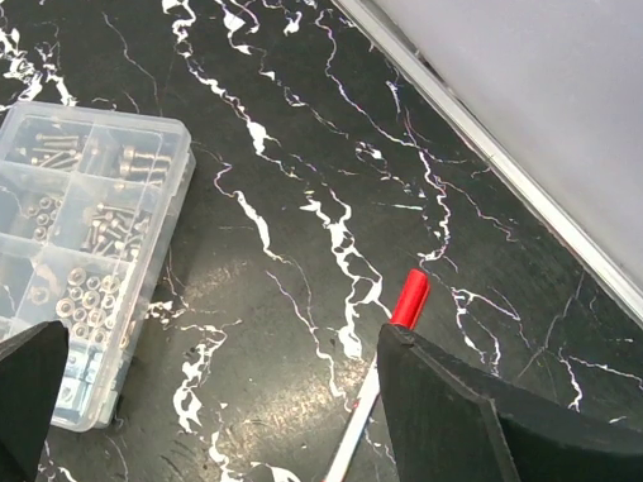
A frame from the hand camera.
Were the red marker at (414, 290) dragged directly toward the gripper, would it drift left or right in this view?
A. right
B. left
B
In an image editor, if I drag the red marker at (414, 290) horizontally until it overlaps the gripper, which direction, left or right, do I drag?
A. left
B. right
A
